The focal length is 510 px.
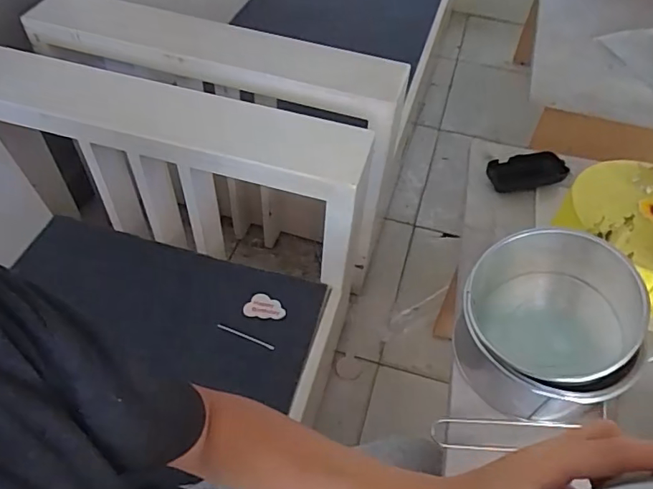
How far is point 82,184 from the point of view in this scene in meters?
1.125

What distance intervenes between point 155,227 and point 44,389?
64.4cm

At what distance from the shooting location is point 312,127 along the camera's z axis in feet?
2.334

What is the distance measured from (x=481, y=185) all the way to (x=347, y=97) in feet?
0.794

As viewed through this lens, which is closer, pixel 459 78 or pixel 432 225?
pixel 432 225

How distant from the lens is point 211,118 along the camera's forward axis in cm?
71.8

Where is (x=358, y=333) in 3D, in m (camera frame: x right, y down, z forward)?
(0.069, 0.190, 1.083)

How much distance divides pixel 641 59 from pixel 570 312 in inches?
27.06

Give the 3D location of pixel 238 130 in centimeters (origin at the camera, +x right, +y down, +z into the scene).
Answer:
(-12.1, -15.7, 70.3)

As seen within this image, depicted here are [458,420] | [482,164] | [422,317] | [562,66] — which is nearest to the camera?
[458,420]

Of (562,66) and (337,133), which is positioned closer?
(337,133)

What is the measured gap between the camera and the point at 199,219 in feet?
2.631

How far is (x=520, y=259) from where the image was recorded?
1.846ft

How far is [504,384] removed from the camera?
0.529 meters

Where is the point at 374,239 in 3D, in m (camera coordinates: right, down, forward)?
(0.123, -0.012, 1.301)

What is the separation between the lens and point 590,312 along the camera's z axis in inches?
20.63

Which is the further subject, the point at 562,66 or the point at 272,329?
the point at 562,66

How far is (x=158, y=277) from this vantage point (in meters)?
0.841

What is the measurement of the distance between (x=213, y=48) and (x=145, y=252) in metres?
0.375

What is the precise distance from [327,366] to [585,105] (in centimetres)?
68.4

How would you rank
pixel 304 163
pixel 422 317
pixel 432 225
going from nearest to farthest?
pixel 304 163
pixel 422 317
pixel 432 225

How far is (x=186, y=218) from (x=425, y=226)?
70.6cm

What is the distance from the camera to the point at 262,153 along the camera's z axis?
2.196ft
